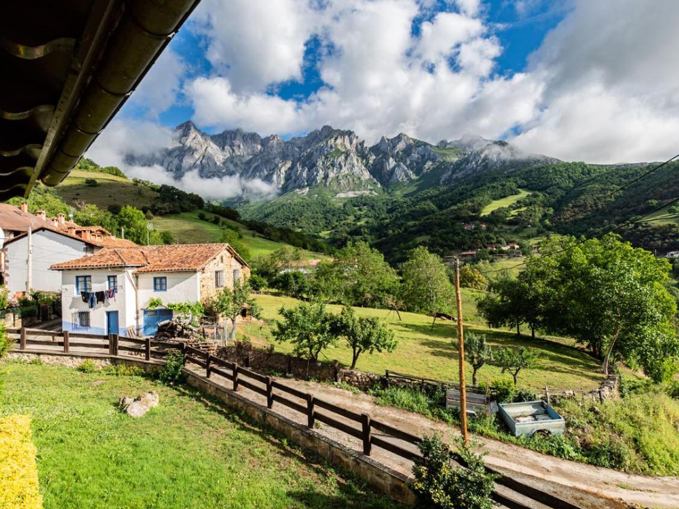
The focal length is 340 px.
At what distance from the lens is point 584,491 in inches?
412

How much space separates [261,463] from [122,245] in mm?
34270

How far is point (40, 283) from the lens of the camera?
99.5 feet

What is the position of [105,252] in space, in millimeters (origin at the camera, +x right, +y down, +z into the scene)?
(-16667, -88, 24252)

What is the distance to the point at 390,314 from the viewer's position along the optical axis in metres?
45.7

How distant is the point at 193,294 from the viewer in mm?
24200

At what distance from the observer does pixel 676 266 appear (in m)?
76.4

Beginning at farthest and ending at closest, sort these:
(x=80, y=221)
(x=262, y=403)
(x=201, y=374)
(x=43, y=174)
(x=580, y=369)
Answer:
(x=80, y=221) > (x=580, y=369) > (x=201, y=374) > (x=262, y=403) > (x=43, y=174)

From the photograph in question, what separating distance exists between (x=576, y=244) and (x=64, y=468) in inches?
1595

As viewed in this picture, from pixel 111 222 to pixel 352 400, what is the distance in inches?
2485

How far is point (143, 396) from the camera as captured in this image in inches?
444

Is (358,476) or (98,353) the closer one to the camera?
(358,476)

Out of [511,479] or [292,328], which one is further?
[292,328]

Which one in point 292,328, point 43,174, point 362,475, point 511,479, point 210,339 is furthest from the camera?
point 210,339

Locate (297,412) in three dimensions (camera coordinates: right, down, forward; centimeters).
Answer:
(-139, 524, 1136)

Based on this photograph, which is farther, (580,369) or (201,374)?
(580,369)

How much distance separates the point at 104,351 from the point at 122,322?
7021 millimetres

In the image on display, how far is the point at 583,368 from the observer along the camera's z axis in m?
26.3

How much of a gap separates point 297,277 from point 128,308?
2916 cm

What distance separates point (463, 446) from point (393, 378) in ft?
32.9

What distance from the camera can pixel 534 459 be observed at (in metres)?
12.3

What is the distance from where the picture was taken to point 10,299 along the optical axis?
2837cm

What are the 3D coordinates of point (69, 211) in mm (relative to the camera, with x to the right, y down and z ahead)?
(-48947, -7672, 61683)
